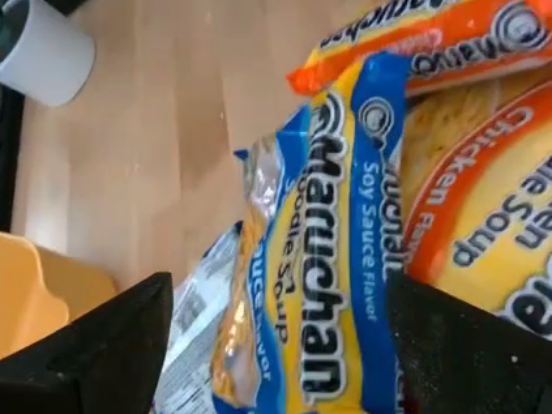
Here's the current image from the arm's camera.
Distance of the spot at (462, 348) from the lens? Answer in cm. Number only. 7.7
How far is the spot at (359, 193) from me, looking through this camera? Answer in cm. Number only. 13.6
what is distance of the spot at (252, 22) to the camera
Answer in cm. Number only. 34.3
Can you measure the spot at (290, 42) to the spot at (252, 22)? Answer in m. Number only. 0.048
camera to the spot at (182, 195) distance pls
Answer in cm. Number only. 32.7
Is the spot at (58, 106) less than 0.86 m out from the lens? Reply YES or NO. YES
